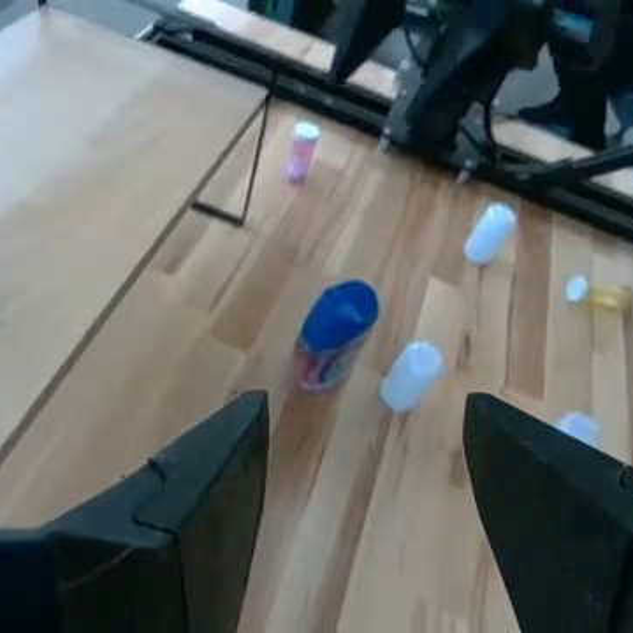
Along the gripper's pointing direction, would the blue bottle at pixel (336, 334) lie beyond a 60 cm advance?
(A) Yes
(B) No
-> B
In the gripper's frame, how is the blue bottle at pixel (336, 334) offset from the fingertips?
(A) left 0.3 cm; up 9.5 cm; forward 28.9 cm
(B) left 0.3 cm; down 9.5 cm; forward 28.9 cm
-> B
